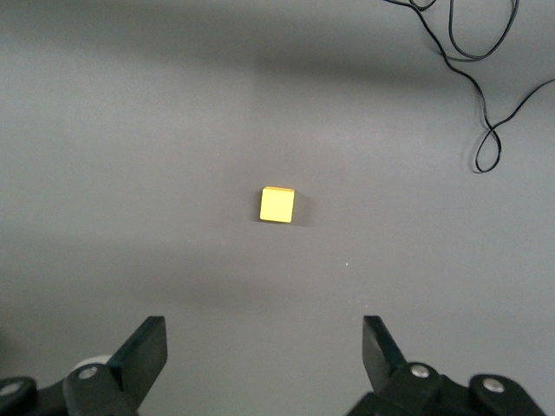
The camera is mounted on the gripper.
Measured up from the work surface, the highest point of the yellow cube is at 5.2 cm.
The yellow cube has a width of 5.2 cm.
